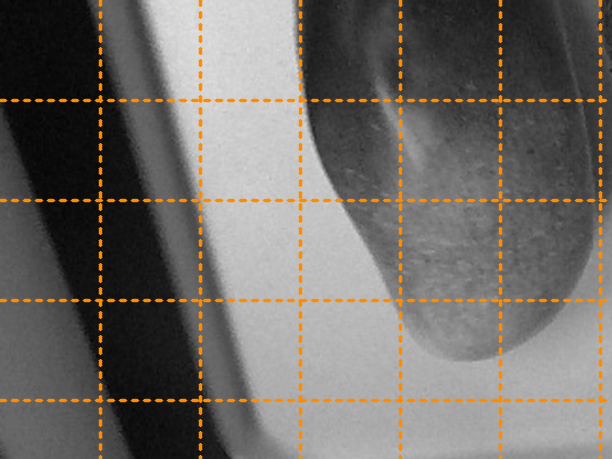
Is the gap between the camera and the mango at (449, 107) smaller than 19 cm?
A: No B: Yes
B
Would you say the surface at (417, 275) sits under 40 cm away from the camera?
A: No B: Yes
B
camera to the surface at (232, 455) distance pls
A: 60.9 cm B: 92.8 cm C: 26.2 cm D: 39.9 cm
C
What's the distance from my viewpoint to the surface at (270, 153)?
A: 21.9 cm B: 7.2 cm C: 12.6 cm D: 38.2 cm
A
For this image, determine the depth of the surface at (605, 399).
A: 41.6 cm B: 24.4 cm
B
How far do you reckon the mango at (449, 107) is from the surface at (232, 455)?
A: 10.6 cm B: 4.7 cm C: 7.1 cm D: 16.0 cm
D
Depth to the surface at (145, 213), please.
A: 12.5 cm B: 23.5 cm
B
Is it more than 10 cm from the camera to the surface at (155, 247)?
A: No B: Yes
B
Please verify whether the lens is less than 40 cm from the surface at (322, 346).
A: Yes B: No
A
